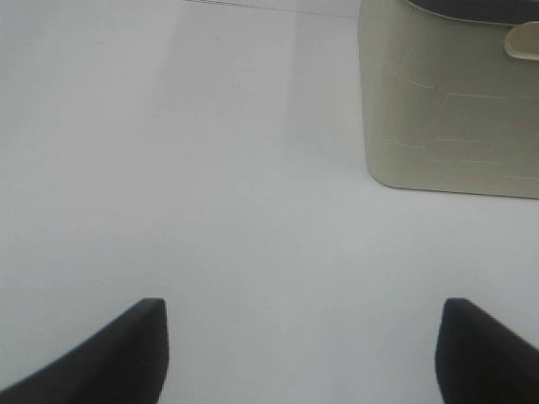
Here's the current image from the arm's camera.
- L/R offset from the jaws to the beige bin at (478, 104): right 5 inches
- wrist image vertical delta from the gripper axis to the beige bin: up 1 inch
